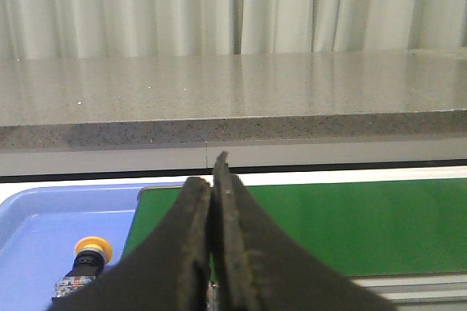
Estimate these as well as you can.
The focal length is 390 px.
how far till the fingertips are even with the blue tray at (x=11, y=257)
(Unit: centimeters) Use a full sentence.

Along the tool axis, the blue tray at (x=11, y=257) sits beyond the tool tip by 25 cm.

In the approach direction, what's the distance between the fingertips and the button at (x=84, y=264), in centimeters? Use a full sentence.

In the pointing direction, the distance still to close between the jaws and the button at (x=84, y=264) is 20 cm.

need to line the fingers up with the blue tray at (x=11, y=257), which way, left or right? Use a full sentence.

In the photo, the blue tray at (x=11, y=257) is found to the left of the gripper.

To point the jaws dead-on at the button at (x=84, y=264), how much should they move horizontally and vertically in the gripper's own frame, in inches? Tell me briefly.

You'd move 5 in to the left and 8 in down.

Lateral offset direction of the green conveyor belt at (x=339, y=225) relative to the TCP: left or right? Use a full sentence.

Relative to my fingers, the green conveyor belt at (x=339, y=225) is on my right.

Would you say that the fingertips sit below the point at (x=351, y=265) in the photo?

No.

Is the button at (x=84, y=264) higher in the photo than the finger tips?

No.

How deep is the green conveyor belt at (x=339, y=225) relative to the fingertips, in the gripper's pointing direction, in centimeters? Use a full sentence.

The green conveyor belt at (x=339, y=225) lies ahead of the gripper tips, along the gripper axis, by 21 cm.

